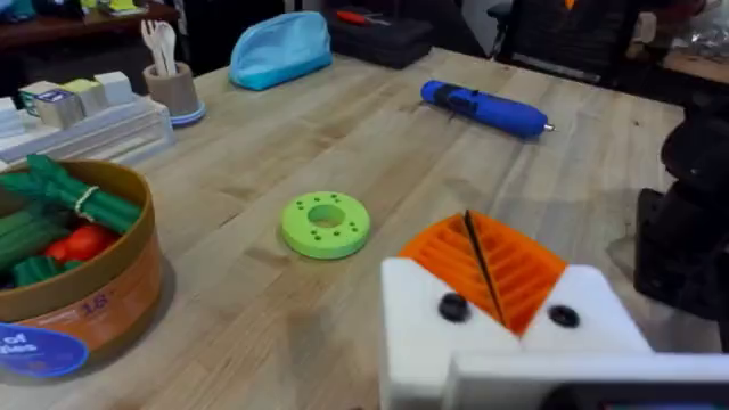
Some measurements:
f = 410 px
What's the spatial distance between the spot at (178,126) and the green disc at (327,223)?
A) 11.4 in B) 17.2 in
A

More than 1 in between the camera and the spot at (710,370)?
A) No B) Yes
B

For this image, is the camera closer to the green disc at (327,223) or not, when compared with the spot at (236,84)?
A) Yes B) No
A

Estimate how far the spot at (710,370) lies from the spot at (720,300) in the physical scene.
A) 15.9 in B) 9.3 in
A

